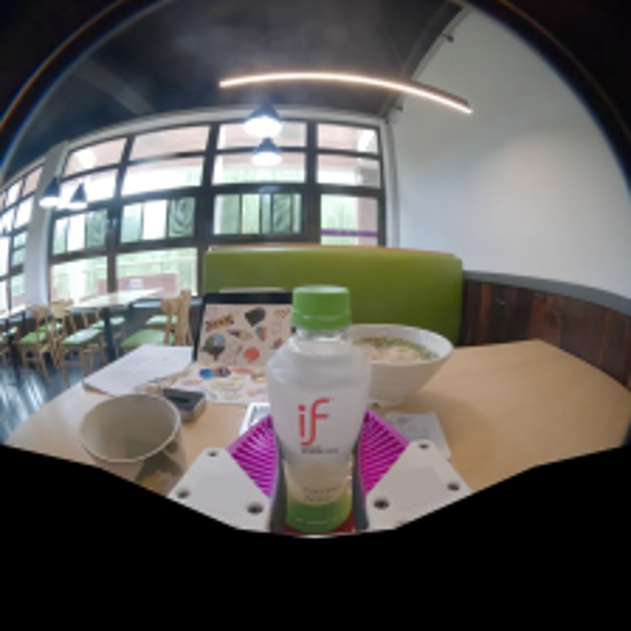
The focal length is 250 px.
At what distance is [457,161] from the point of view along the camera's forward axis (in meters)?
1.37

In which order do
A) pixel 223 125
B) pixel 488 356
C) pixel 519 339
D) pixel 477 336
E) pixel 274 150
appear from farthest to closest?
pixel 223 125, pixel 274 150, pixel 477 336, pixel 519 339, pixel 488 356

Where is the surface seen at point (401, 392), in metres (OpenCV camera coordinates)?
(0.116, 0.107, 0.311)

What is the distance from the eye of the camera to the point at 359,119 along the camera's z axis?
8.645 ft

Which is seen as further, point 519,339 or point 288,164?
point 288,164

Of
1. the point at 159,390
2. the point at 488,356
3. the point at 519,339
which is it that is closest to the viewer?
the point at 159,390

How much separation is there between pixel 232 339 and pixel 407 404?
385 mm

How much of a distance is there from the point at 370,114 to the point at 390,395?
364.6 cm

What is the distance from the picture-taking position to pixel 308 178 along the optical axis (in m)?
2.83

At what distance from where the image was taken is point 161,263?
8.792 ft

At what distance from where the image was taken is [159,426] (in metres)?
0.19

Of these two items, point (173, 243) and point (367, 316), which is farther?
point (173, 243)

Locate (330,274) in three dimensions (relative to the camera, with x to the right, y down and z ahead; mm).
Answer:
(68, -179, 1098)

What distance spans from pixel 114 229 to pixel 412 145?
3.80 meters

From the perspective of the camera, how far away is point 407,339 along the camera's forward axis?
1.422ft

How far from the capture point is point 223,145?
8.286ft

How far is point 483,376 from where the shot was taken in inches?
16.22

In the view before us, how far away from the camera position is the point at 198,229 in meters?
2.69

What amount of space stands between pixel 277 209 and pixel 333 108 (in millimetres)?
1677

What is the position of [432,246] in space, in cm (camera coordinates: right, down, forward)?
(108.2, -63.1, 205.1)

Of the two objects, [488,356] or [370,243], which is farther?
[370,243]

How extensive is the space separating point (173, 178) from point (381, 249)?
2.91 meters

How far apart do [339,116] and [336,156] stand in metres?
0.66
